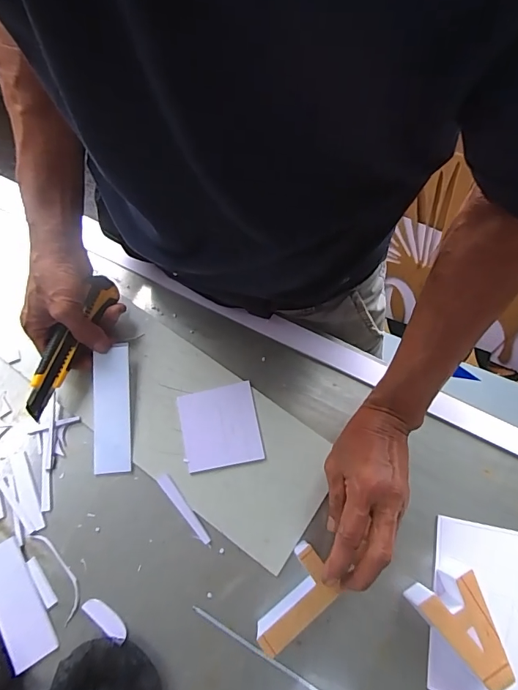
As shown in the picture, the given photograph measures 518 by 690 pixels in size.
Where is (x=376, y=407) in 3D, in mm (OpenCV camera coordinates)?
(114, 60, 395)

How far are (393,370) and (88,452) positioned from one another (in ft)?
1.08

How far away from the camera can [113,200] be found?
387 millimetres

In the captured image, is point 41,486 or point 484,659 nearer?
point 484,659

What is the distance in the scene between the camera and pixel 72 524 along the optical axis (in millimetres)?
418

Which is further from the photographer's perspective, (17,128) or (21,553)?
(21,553)

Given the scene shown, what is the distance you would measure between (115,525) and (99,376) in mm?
154

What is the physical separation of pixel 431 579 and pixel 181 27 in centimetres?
48.8

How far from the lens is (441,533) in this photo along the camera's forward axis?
1.366 feet

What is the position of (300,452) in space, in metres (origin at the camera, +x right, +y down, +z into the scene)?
(0.044, 0.114, 0.435)

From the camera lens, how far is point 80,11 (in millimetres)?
202

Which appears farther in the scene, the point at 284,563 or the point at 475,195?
the point at 284,563

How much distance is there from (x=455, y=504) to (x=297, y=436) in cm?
18.0

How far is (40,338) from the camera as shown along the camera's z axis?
0.43 metres

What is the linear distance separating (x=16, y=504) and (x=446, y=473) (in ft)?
1.48

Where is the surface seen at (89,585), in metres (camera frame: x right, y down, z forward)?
(-0.163, 0.231, 0.402)

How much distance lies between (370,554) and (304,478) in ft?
0.34

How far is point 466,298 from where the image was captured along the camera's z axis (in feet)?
1.13

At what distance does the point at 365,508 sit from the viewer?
1.133ft

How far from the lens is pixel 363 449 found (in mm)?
369

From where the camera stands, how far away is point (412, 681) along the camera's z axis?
0.38 metres
